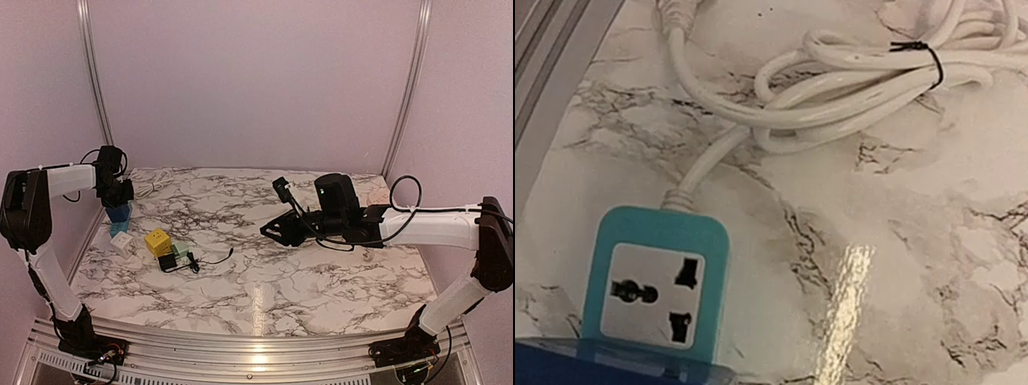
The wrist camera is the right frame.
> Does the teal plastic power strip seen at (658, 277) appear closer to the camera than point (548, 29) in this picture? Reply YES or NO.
YES.
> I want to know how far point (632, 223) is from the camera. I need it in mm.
Approx. 161 millimetres.
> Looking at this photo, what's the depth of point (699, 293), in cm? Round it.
Approx. 15 centimetres.
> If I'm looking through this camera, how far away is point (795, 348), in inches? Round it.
Approx. 7 inches.
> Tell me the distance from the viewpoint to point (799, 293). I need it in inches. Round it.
Approx. 7 inches.
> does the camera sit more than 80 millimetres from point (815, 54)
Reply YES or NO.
YES.
